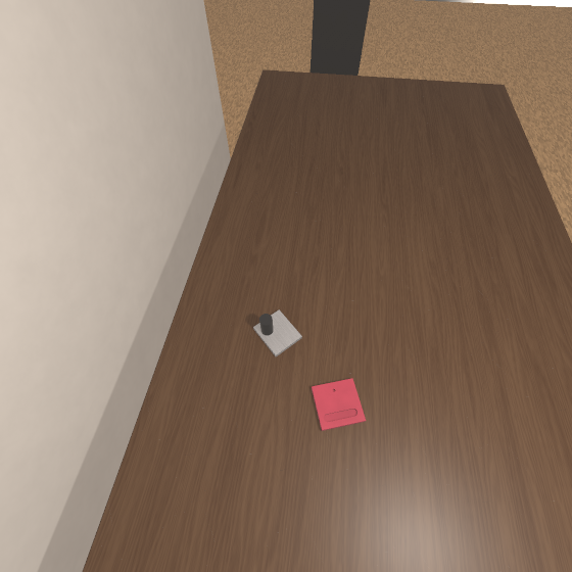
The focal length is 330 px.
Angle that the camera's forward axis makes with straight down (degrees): 33°
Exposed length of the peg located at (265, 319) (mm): 44 millimetres
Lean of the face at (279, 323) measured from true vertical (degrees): 89°
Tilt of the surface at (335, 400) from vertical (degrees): 90°
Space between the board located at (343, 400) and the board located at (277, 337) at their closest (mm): 83 millimetres
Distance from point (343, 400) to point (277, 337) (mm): 161 millimetres
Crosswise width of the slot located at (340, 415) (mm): 13 millimetres
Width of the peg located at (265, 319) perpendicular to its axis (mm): 23 millimetres
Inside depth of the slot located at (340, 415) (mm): 4 millimetres
